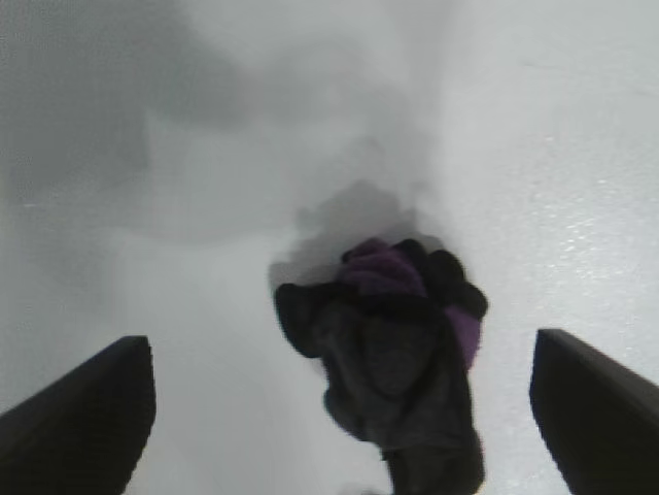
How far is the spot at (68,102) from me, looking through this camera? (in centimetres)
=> 19.2 cm.
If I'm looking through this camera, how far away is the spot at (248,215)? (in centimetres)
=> 19.6 cm.
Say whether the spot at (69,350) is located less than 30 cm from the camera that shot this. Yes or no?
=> Yes.
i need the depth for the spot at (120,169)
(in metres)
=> 0.197 m.
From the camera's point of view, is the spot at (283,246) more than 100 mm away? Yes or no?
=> Yes.
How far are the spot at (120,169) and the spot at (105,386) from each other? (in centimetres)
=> 11.7 cm.
